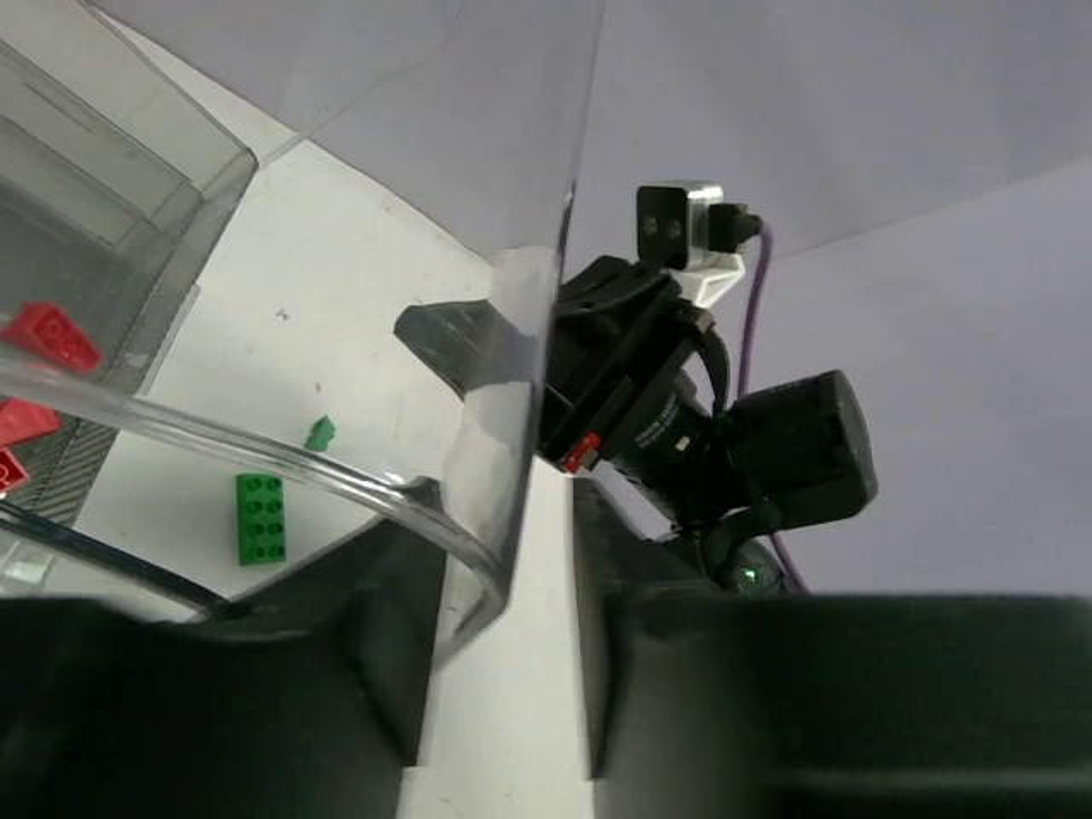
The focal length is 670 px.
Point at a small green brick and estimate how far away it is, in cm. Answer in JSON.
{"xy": [260, 493], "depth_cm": 47.5}
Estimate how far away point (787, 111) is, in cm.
58.2
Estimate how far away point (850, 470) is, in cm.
31.6
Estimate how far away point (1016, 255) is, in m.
0.667
